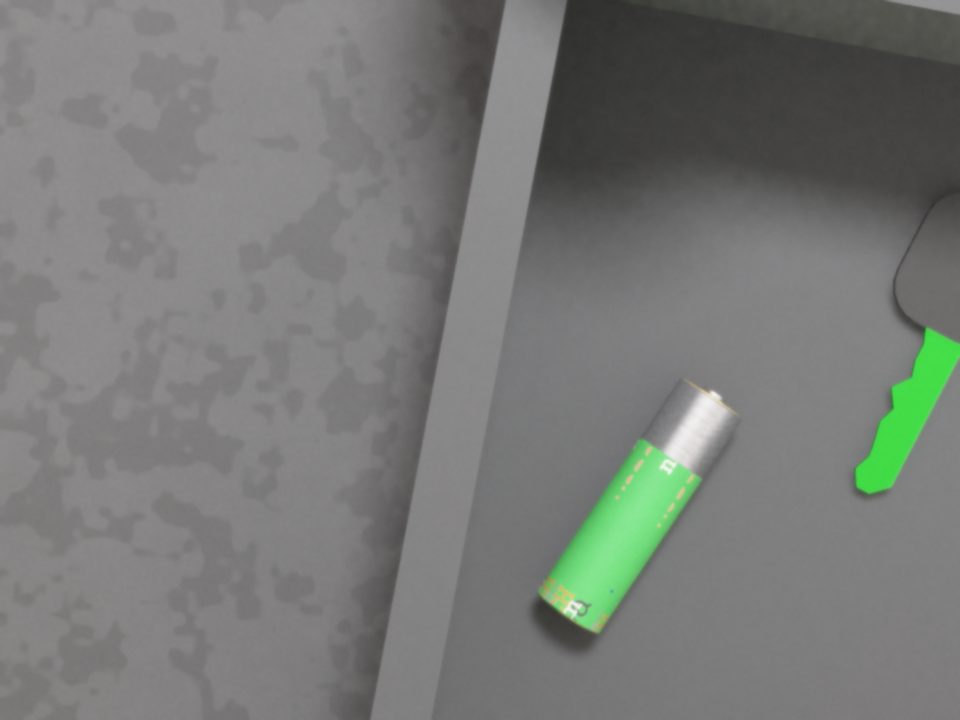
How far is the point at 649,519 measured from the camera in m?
0.560

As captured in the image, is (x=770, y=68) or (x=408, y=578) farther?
(x=770, y=68)

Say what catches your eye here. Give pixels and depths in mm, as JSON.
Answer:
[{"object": "battery", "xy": [639, 505], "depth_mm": 560}]

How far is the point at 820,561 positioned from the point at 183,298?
5.28 inches

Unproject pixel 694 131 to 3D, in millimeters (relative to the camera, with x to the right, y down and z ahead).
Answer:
(42, -44, 573)

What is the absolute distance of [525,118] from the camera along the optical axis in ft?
1.644

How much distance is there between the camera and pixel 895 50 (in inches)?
22.39

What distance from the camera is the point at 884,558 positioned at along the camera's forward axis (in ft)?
1.883

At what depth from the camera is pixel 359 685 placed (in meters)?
0.577

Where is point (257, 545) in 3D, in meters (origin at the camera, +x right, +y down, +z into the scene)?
(-0.043, 0.036, 0.577)

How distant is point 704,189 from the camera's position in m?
0.573

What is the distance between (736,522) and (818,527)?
16 millimetres

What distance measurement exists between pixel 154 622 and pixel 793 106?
160 mm

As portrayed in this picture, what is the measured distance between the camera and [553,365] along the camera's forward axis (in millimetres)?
574

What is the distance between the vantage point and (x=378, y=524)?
577mm

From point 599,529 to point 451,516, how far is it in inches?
2.58

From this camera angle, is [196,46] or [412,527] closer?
[412,527]

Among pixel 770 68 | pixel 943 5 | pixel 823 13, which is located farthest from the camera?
pixel 770 68
